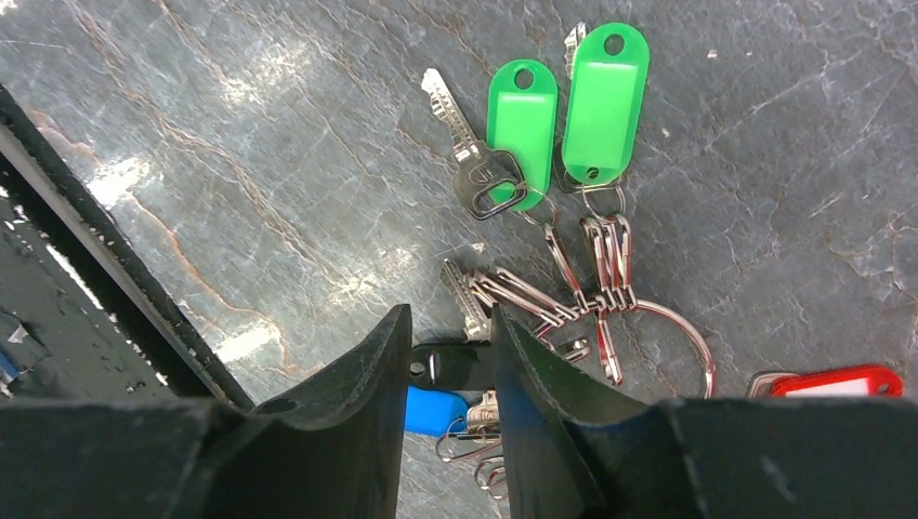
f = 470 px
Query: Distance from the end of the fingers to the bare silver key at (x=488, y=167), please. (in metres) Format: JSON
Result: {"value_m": 0.052}
